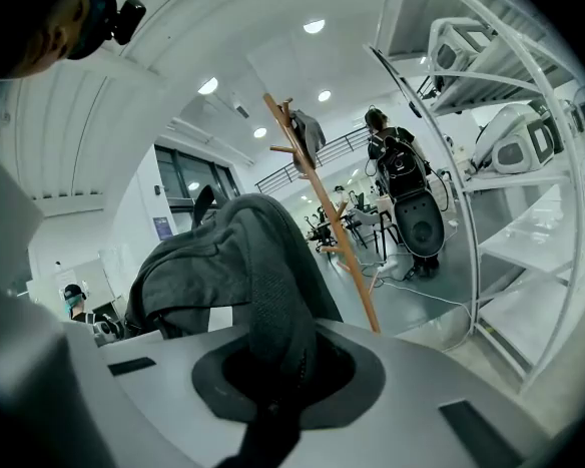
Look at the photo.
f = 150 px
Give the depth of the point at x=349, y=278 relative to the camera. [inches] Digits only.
80.8
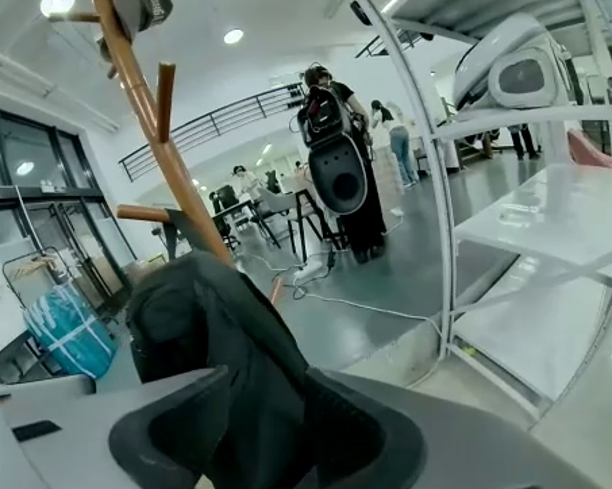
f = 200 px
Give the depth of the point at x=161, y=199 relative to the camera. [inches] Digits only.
193.8
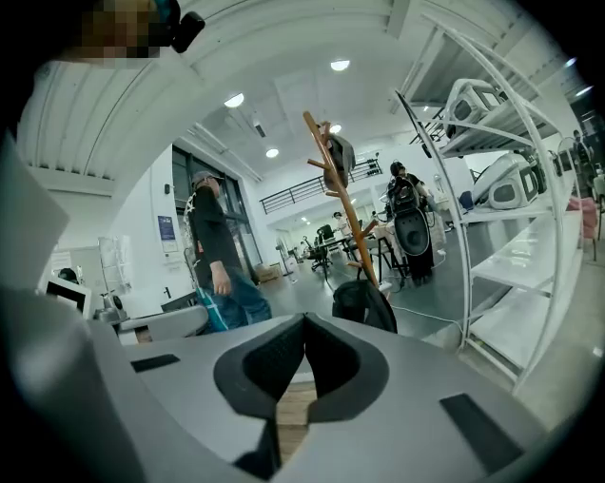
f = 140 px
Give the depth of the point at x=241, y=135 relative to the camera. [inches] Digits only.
160.7
